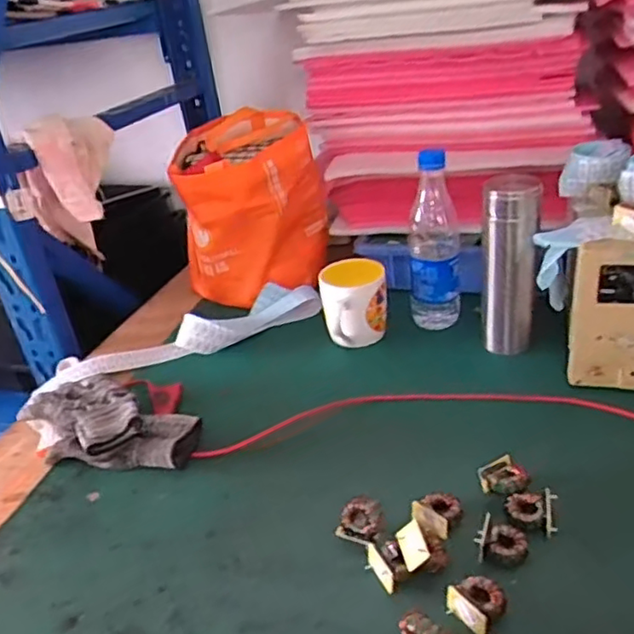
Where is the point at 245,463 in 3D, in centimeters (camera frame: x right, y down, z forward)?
(-7.4, 15.2, 64.4)

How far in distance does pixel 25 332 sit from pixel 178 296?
0.775ft

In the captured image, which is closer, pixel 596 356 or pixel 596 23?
pixel 596 356

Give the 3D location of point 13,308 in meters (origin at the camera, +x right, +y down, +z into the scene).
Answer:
(-0.411, -0.012, 0.841)

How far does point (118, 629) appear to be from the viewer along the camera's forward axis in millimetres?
487

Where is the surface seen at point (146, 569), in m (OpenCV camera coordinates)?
(-0.146, 0.217, 0.533)

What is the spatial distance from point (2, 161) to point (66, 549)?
18.39 inches

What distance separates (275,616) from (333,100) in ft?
2.308

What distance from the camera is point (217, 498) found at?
0.602 m

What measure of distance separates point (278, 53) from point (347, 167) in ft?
1.054

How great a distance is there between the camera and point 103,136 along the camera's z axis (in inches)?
35.46

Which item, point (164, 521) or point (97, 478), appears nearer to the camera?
point (164, 521)

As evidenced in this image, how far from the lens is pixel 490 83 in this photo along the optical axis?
30.41 inches

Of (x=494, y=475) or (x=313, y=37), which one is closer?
(x=494, y=475)

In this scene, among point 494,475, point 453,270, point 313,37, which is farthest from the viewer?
point 313,37

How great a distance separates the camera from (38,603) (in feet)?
1.679

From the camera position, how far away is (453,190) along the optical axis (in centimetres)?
89.1

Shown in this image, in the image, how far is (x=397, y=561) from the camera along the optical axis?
0.490 meters

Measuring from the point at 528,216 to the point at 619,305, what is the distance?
13.7cm

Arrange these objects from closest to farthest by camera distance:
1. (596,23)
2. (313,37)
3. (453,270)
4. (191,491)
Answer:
1. (191,491)
2. (453,270)
3. (313,37)
4. (596,23)

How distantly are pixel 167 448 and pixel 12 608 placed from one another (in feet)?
0.623

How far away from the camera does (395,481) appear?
0.625 m

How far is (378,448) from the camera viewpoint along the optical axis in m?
0.644
